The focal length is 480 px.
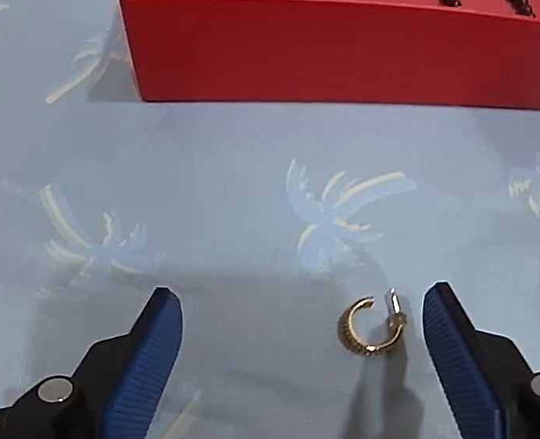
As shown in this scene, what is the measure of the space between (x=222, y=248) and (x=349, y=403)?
6.1cm

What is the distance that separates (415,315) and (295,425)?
4.8 centimetres

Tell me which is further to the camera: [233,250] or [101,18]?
[101,18]

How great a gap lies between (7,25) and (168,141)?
5.15 inches

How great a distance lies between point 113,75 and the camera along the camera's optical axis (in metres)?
0.193

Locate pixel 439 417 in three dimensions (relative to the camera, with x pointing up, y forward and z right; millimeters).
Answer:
(-57, 122, 46)

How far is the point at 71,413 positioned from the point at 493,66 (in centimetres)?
17.9

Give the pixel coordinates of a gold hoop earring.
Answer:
[369, 323]

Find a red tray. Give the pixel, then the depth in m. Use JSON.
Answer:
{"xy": [377, 56], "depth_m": 0.165}

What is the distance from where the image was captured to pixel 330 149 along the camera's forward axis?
17.4 cm

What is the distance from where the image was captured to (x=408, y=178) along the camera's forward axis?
168mm

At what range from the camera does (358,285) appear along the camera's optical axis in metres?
0.145

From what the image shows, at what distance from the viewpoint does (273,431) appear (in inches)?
4.74

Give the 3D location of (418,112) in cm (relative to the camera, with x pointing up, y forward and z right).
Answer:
(4.3, 18.6, 6.0)

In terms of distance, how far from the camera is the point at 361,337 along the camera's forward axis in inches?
5.31

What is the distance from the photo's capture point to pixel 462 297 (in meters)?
0.143

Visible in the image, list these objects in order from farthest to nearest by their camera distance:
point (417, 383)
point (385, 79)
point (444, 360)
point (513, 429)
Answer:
point (385, 79) > point (417, 383) > point (444, 360) > point (513, 429)

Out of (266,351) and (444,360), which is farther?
(266,351)

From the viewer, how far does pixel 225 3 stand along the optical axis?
0.145m
